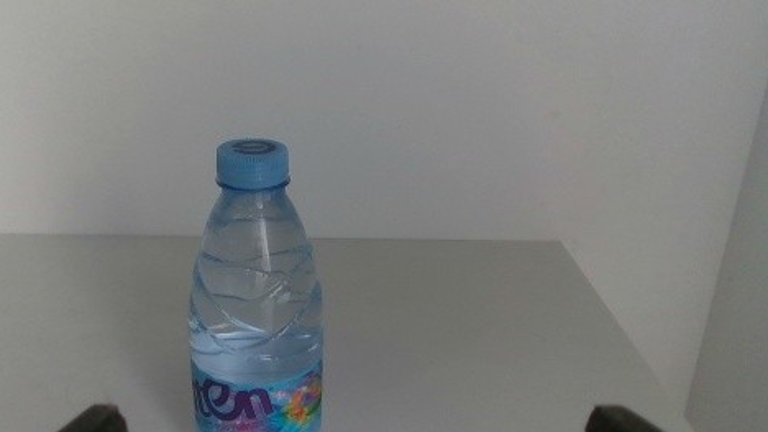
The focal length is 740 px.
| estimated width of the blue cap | 1.2 in |
